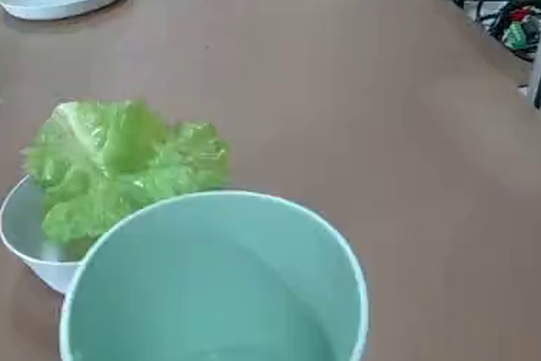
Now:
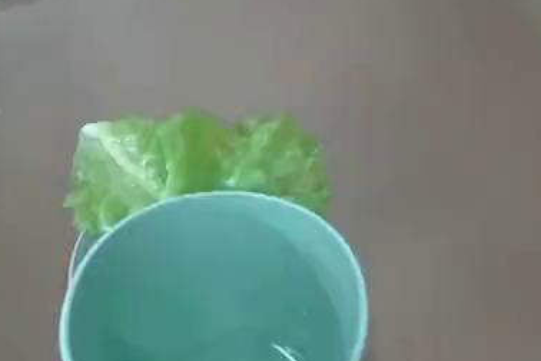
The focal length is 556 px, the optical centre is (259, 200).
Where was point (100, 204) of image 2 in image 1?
[50, 157]
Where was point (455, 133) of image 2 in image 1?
[350, 180]
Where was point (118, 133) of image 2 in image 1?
[81, 111]
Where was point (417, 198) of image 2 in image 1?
hidden
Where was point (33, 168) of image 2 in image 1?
[14, 145]
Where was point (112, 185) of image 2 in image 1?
[65, 148]
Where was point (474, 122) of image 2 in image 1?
[368, 175]
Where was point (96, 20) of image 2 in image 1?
[106, 56]
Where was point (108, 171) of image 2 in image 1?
[66, 137]
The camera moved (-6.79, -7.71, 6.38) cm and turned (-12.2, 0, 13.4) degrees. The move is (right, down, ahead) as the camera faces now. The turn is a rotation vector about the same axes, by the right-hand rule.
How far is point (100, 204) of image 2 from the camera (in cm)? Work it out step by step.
In image 1: (50, 157)
Lens distortion: small
Corrected for the turn = (50, 157) rotated by (12.2, 0, -13.4) degrees = (25, 87)
Parallax in y = 87 - 204 = -117 px
Pixels from centre = 87 - 200 = -113 px
Depth = (focal length * move down - pixels from centre * move ahead) / parallax = (556 * (-7.71) - (-113) * 6.38) / (-117) = (-4286.76 - (-720.94)) / (-117) = -3565.82 / (-117) = 30.5 cm
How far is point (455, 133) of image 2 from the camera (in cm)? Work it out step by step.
In image 1: (350, 180)
Lens distortion: small
Corrected for the turn = (350, 180) rotated by (12.2, 0, -13.4) degrees = (332, 38)
Parallax in x = 332 - 455 = -123 px
Pixels from centre = 332 - 259 = 73 px
Depth = (focal length * move right - pixels from centre * move ahead) / parallax = (556 * (-6.79) - 73 * 6.38) / (-123) = (-3775.24 - 465.74) / (-123) = -4240.98 / (-123) = 34.5 cm
